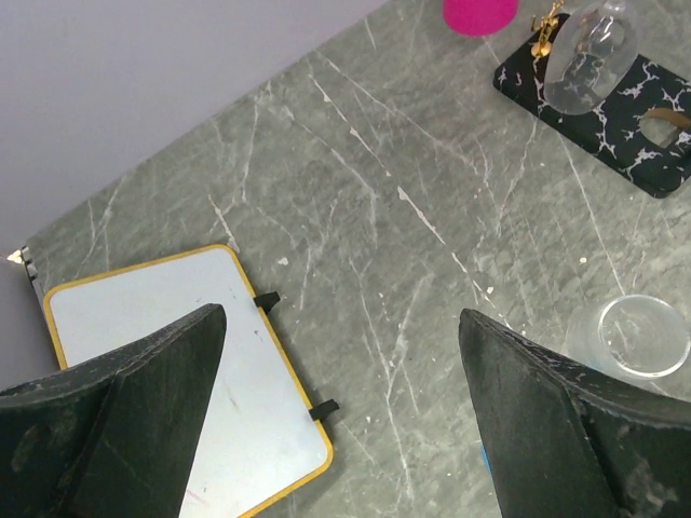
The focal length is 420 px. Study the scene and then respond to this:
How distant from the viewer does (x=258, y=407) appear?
0.45 meters

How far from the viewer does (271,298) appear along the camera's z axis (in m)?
0.51

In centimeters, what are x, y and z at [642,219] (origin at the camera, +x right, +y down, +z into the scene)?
(34.9, -4.9, 48.8)

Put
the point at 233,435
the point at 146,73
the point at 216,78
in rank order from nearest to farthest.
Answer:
the point at 233,435, the point at 146,73, the point at 216,78

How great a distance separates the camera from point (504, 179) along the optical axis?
532mm

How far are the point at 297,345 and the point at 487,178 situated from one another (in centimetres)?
31.8

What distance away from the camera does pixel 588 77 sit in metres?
0.39

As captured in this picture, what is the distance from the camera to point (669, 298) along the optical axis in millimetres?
459

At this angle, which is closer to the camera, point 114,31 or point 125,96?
point 114,31

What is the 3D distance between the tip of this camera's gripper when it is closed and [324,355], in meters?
0.37

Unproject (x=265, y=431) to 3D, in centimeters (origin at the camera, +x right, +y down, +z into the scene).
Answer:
(-8.3, 17.7, 43.9)

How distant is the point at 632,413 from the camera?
62 millimetres

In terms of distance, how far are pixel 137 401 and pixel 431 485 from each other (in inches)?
17.22

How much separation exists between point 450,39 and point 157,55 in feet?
1.32

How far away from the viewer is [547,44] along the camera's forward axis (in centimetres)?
55.3

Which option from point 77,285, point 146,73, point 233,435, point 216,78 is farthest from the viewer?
point 216,78

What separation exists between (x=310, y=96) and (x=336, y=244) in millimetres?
238

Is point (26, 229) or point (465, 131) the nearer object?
point (465, 131)

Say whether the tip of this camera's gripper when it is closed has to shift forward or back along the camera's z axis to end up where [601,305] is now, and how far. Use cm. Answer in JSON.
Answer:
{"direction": "forward", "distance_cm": 16.0}

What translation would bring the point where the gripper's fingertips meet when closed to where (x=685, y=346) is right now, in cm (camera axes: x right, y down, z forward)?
(23.3, 4.0, 13.8)

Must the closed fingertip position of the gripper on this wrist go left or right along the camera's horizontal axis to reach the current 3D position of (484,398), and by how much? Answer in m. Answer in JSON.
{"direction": "right", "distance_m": 0.038}

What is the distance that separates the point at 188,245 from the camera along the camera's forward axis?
58.6 cm

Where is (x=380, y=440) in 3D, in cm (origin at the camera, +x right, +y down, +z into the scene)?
(4.0, 19.9, 46.9)

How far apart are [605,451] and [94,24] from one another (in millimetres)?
583

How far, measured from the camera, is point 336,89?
2.031ft

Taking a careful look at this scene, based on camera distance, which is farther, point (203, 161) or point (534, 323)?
point (203, 161)

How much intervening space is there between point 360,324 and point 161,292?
0.769ft
